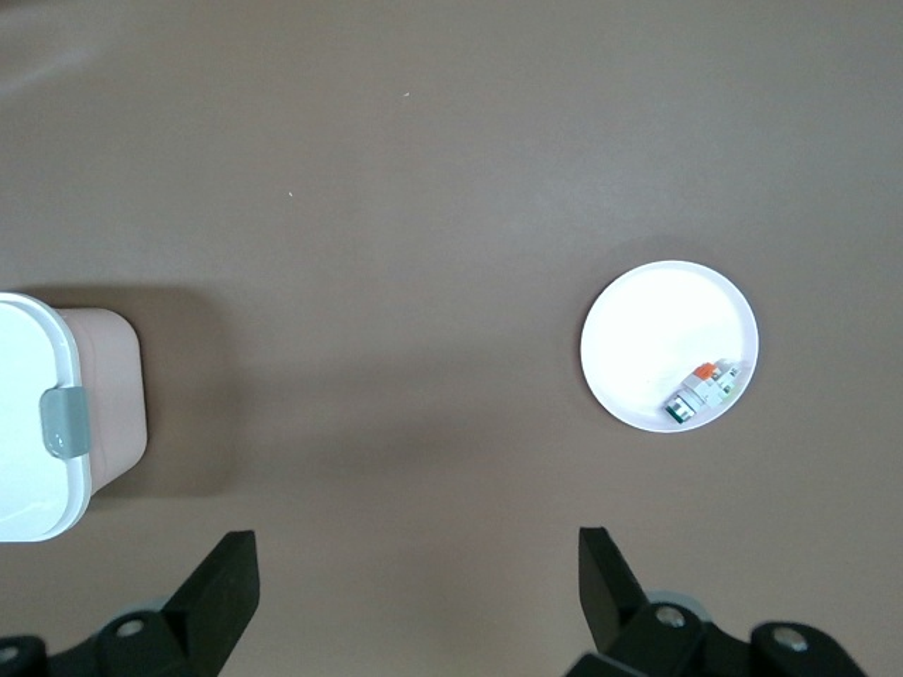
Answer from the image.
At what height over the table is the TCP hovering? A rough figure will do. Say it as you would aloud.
eighteen inches
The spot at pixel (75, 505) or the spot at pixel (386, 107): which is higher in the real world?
the spot at pixel (75, 505)
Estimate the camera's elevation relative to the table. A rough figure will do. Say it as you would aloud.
twenty-four inches
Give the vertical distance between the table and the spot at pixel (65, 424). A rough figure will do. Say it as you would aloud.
six inches
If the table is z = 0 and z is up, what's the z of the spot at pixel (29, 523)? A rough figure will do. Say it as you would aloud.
six inches
